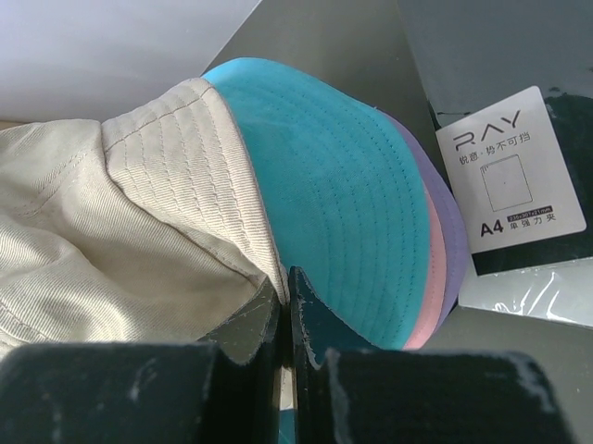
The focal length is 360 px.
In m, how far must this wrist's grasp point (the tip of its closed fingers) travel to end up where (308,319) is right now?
0.059

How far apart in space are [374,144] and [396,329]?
80 millimetres

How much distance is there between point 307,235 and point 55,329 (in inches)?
3.48

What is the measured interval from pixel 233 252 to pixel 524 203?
0.167 metres

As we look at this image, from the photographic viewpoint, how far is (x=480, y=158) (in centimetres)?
21.6

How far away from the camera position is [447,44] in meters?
0.228

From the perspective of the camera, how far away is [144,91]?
2.214 feet

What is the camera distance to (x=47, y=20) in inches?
18.31

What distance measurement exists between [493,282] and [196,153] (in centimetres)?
20.6

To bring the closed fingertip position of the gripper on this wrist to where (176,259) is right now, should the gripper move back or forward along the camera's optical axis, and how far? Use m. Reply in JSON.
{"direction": "back", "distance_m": 0.022}

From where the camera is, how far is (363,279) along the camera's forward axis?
14.9 centimetres

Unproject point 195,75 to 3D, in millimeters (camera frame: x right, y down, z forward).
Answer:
(-178, -266, 640)

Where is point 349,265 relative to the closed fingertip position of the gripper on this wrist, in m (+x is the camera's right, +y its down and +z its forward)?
(0.025, -0.004, -0.001)

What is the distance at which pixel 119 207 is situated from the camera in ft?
0.391

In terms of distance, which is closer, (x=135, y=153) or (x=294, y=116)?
(x=135, y=153)

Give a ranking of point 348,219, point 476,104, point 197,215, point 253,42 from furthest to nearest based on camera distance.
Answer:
point 253,42 → point 476,104 → point 348,219 → point 197,215

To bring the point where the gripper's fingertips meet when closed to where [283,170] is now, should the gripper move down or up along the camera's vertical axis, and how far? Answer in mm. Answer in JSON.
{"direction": "up", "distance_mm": 42}

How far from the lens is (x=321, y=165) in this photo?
0.489ft

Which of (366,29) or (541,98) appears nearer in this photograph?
(541,98)

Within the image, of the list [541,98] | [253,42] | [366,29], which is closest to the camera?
[541,98]

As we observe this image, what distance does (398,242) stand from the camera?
155mm

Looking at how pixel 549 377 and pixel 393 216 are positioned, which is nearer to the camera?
pixel 393 216

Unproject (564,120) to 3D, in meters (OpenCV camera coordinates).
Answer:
(0.138, -0.054, 0.185)

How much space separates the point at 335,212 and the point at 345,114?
4.6 centimetres

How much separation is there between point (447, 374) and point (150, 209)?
4.24 inches

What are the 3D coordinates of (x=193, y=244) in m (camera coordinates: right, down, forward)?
(-0.036, 0.007, 0.127)

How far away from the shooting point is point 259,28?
0.483 m
